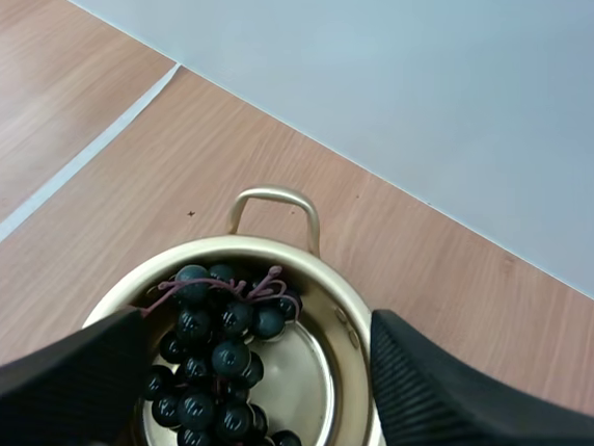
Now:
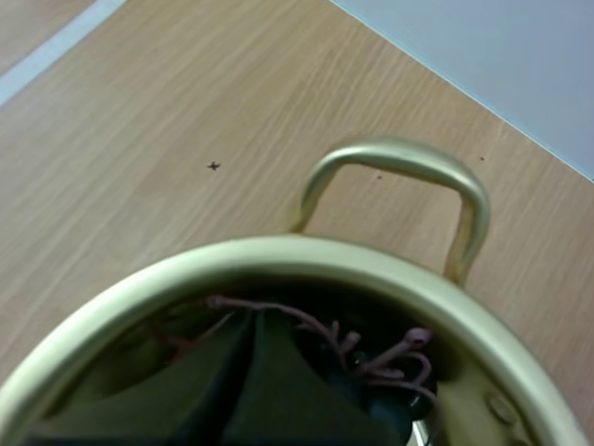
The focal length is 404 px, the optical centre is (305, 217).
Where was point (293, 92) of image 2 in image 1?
[238, 166]
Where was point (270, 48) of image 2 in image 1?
[223, 141]
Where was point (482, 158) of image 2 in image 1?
[357, 196]
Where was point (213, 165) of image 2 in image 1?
[190, 213]
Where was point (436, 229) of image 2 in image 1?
[329, 240]
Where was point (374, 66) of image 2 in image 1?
[288, 146]
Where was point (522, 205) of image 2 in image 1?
[384, 222]
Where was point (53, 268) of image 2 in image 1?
[95, 281]
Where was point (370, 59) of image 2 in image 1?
[285, 143]
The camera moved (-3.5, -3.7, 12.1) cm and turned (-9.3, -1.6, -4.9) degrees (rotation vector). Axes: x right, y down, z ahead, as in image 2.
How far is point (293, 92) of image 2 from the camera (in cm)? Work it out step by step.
Match in image 1: (238, 166)
Lens distortion: small
With the camera's turn undone = (238, 166) rotated by (9.3, 1.6, 4.9) degrees = (255, 92)
Shift in x = 255 - 293 = -38 px
Pixels from centre = 255 - 305 = -50 px
Depth = (focal length * move right - pixels from centre * move ahead) / shift = (404 * (-3.5) - (-50) * 12.1) / (-38) = (-1414 - (-605)) / (-38) = -809 / (-38) = 21.3 cm
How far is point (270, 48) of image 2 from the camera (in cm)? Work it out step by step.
Match in image 1: (223, 141)
Lens distortion: small
With the camera's turn undone = (223, 141) rotated by (9.3, 1.6, 4.9) degrees = (241, 64)
Shift in x = 241 - 270 = -29 px
Pixels from centre = 241 - 305 = -64 px
Depth = (focal length * move right - pixels from centre * move ahead) / shift = (404 * (-3.5) - (-64) * 12.1) / (-29) = (-1414 - (-774.4)) / (-29) = -639.6 / (-29) = 22.1 cm
